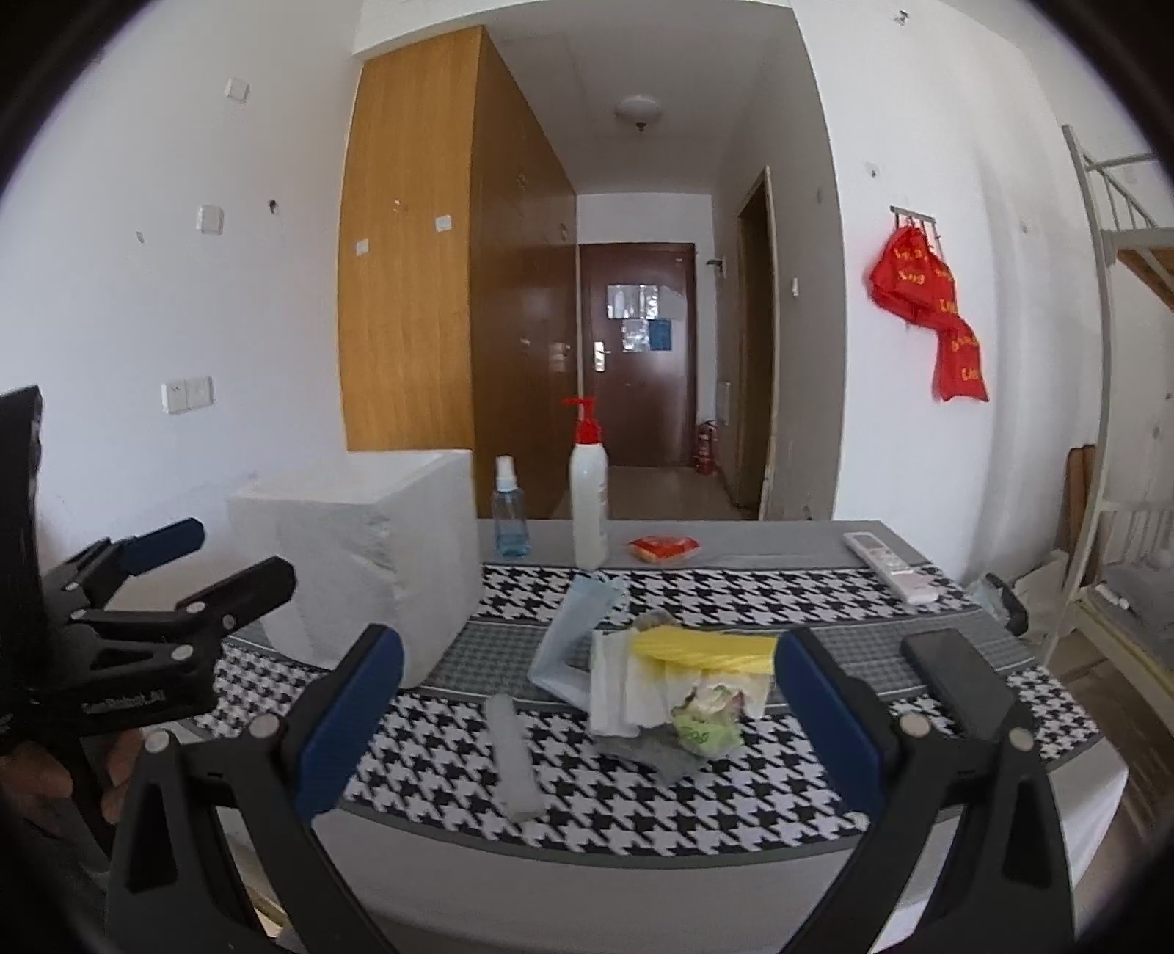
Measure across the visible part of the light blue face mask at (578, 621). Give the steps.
Physical span ≈ 9.8 cm
Endpoints: (555, 697), (594, 574)
Apparent span = √((594 − 555)² + (697 − 574)²) = 129 px
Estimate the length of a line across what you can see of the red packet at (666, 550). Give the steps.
Physical span ≈ 8.2 cm
Endpoints: (631, 550), (697, 550)
Apparent span = 697 − 631 = 66 px
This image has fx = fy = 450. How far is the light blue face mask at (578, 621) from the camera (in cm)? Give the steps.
Depth = focal length × physical span / apparent span = 450 × 9.8 / 129 = 34.2 cm
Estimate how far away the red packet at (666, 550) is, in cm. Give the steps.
Depth = focal length × physical span / apparent span = 450 × 8.2 / 66 = 55.9 cm
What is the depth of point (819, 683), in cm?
8.1
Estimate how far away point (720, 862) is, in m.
0.177
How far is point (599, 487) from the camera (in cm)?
50.9
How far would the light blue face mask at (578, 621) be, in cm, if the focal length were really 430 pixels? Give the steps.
Depth = focal length × physical span / apparent span = 430 × 9.8 / 129 = 32.7 cm
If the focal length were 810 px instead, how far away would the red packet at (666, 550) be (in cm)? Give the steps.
Depth = focal length × physical span / apparent span = 810 × 8.2 / 66 = 100.6 cm
